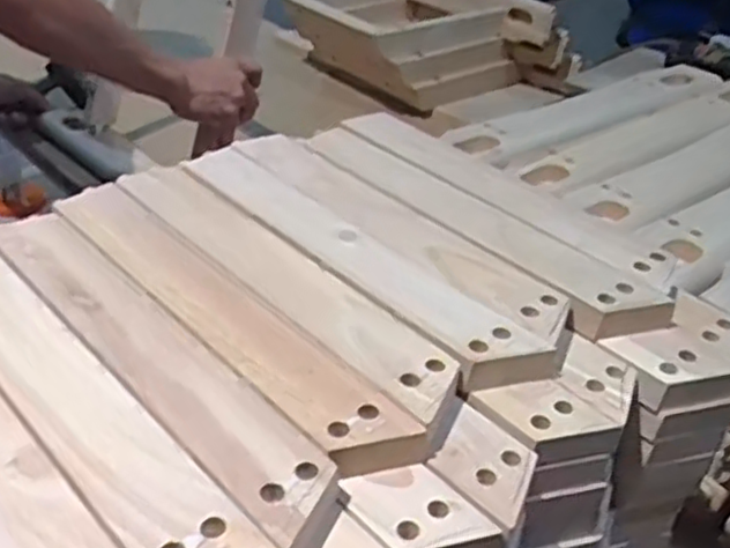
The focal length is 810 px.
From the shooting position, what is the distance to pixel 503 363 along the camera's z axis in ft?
1.317

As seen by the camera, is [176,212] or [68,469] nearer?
[68,469]

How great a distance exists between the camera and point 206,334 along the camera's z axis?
0.411 meters

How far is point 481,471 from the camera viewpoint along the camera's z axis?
369 mm

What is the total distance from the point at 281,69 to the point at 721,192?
852 millimetres

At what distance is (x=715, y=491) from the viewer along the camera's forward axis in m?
0.654

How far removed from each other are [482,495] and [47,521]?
0.180 metres

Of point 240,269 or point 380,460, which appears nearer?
point 380,460

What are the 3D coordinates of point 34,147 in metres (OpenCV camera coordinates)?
(-0.497, -0.190, 1.217)

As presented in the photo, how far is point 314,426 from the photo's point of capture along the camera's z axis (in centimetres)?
36.3

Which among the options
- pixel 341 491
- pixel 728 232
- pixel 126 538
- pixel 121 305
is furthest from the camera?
pixel 728 232

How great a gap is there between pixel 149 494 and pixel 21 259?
0.642 feet

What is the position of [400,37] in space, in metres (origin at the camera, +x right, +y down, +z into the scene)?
(0.055, -0.365, 1.244)

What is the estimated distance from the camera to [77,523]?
31.3 centimetres

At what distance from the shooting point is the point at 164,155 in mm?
1135

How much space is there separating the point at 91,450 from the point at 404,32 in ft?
3.335

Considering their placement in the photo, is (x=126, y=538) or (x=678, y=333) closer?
(x=126, y=538)

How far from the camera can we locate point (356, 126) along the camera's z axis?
63.0cm

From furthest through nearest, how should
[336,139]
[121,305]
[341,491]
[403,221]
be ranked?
[336,139] > [403,221] > [121,305] > [341,491]

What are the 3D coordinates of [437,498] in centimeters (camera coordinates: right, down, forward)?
(3.2, 9.9, 35.7)

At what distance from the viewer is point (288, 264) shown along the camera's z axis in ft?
1.524

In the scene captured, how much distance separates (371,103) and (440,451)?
3.736 ft

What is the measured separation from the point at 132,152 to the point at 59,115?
17.1cm
